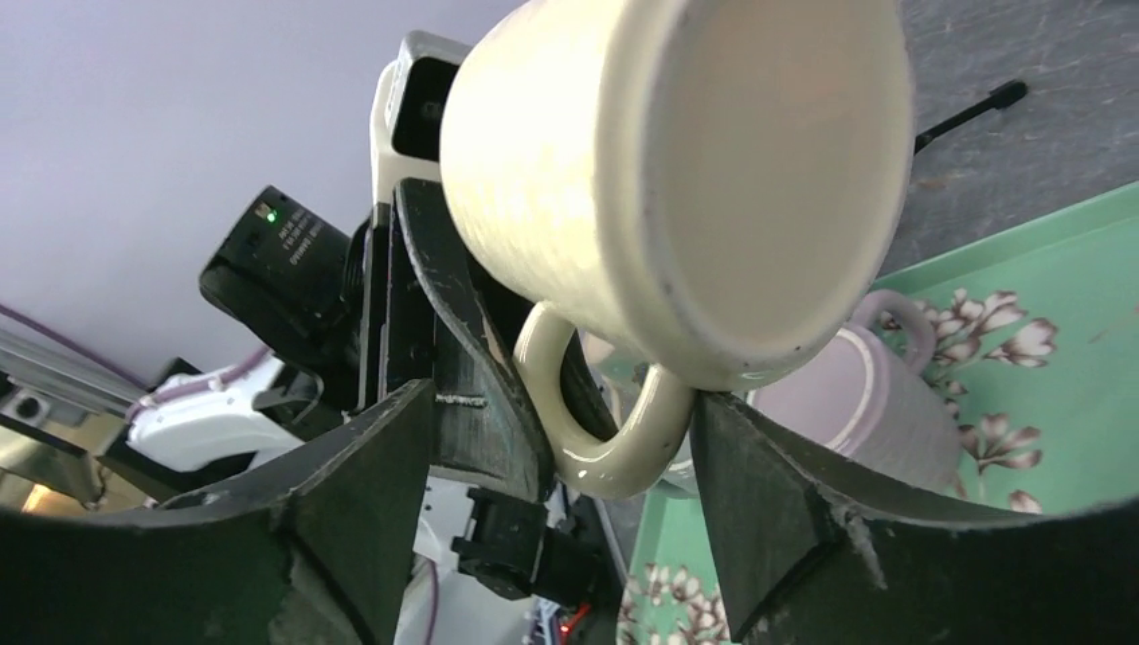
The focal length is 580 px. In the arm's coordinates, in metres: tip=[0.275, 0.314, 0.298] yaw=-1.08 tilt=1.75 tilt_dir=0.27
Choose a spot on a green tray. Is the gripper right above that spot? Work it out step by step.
Green tray: at (1026, 296)
Spot straight below the gripper: (598, 412)
Offset right in the image ≈ 0.109 m
Offset up in the image ≈ 0.187 m
Image right, in the arm's axes = (cos(yaw), sin(yaw)) = (cos(-1.08), sin(-1.08)) = (0.471, -0.882)
Image up, in the arm's axes = (-sin(yaw), cos(yaw)) = (0.882, 0.471)
Move = offset right * image right + offset up * image up = 0.109 * (0.471, -0.882) + 0.187 * (0.882, 0.471) = (0.216, -0.008) m
New position = tip + move = (0.275, 0.314) + (0.216, -0.008) = (0.491, 0.306) m
Distance to move = sqrt(0.216^2 + (-0.008)^2) = 0.216 m
Lined up (within 0.02 m)? 0.216 >= 0.02, so no
